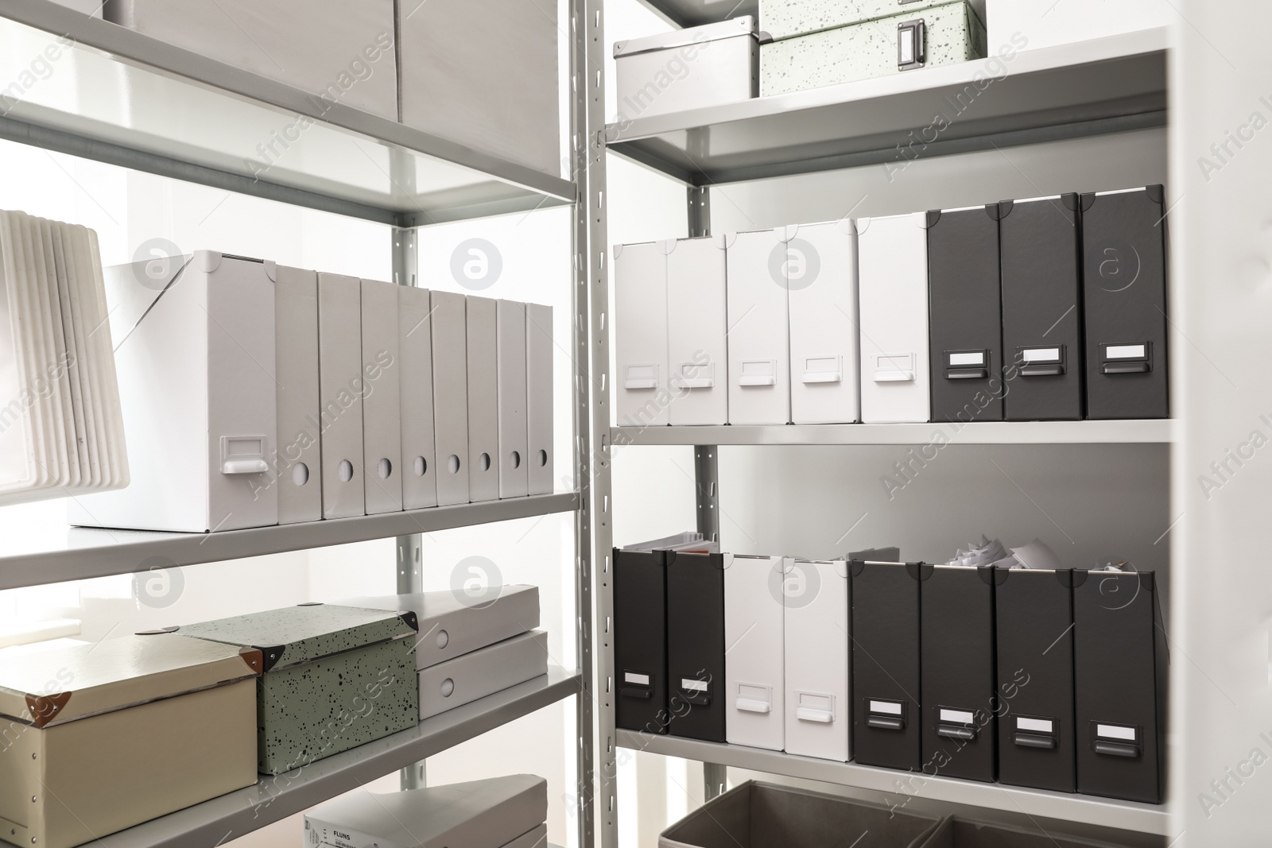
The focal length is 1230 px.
The distance of the box lid near 307,632 from the dark gray file box near 1126,303 is about one hundred ten centimetres.
The straight-line distance between the white drawer box near 687,69 and pixel 1241,195 is one hundred thirty-six centimetres.
From the viewpoint of this photo, the green speckled box near 323,678 is one hundred fifty-two centimetres away.
Depth comparison of the box lid near 307,632 and the white drawer box near 687,69: the farther is the white drawer box.
From the camera's viewpoint, the closer of pixel 777,65 and the dark gray file box near 1126,303 is the dark gray file box near 1126,303.
The white storage box with lid near 462,619 is at a depth of one hundred seventy-four centimetres.
Measured from the camera, the light gray file box near 192,396 is one hundred thirty-six centimetres away.
Relative to the camera, pixel 590,236 sits at a depth of one hundred ninety centimetres.
